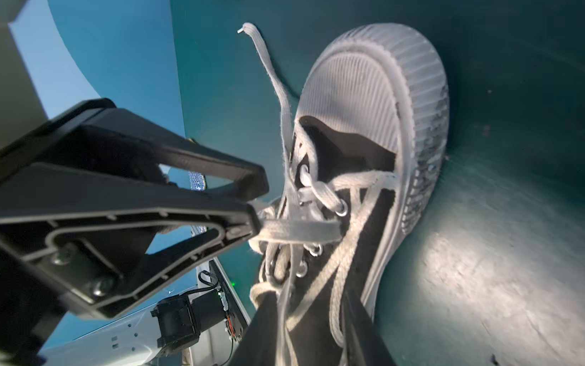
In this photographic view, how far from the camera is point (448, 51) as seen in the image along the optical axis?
10.8 cm

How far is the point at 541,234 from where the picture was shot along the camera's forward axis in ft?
0.314

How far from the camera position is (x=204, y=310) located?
51.5 cm

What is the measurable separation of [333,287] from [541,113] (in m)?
0.119

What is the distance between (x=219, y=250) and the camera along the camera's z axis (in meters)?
0.100

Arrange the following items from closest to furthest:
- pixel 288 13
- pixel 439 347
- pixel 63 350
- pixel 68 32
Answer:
pixel 439 347 < pixel 288 13 < pixel 63 350 < pixel 68 32

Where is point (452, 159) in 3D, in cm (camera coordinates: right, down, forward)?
(8.2, -1.2, 11.7)

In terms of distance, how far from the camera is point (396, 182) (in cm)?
10.8

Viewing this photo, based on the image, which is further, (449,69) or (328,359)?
(328,359)

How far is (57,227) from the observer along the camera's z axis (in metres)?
0.082

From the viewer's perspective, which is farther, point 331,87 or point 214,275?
point 214,275

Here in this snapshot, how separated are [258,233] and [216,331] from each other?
0.770 meters

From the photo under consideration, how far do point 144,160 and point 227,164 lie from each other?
39 mm

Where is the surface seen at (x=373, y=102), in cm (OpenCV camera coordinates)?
(3.6, -3.4, 10.3)

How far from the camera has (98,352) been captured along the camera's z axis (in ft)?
1.310

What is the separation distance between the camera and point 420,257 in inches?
5.68

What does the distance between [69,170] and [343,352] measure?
0.534ft

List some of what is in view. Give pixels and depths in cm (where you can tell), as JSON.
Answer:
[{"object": "lace", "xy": [295, 227]}, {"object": "mat", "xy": [515, 247], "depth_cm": 10.4}, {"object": "white ribbed toe cap", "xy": [361, 92], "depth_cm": 10.7}, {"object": "sneaker", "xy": [377, 211], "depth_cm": 11.4}]
